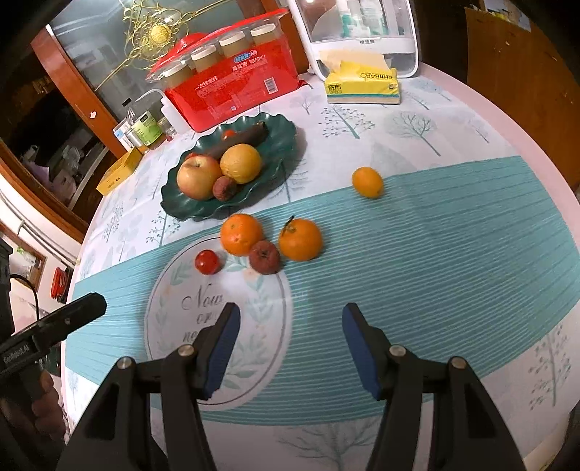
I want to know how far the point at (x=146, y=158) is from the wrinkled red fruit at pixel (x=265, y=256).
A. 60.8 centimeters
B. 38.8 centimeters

A

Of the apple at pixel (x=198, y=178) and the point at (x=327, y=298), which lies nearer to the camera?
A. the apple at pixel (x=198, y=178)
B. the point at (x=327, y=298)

B

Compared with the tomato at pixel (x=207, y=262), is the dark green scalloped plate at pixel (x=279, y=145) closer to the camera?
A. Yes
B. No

B

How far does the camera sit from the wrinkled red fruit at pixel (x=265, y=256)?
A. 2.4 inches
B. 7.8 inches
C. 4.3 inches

B

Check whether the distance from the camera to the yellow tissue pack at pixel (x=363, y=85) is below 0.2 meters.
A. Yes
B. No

B

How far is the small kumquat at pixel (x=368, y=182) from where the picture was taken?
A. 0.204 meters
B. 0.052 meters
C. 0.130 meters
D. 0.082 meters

A

